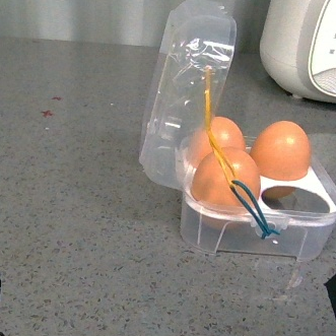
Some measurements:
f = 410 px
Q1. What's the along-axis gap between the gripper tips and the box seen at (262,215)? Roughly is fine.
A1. about 5 in

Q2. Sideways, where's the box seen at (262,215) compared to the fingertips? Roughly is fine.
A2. 3 in to the right

